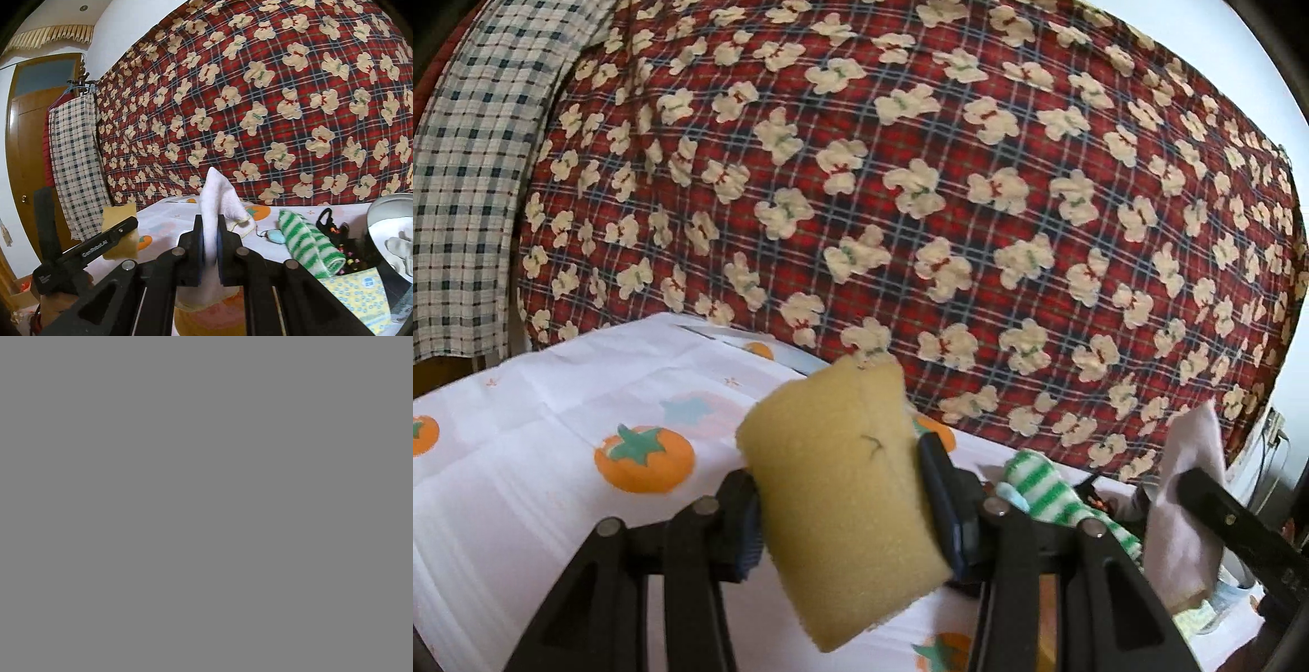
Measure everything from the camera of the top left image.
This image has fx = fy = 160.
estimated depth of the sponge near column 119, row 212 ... 219 millimeters
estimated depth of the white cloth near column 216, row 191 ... 116 millimeters
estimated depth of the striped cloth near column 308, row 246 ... 184 millimeters
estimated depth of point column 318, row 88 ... 267 millimeters
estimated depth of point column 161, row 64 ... 506 millimeters
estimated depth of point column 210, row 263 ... 87 millimeters
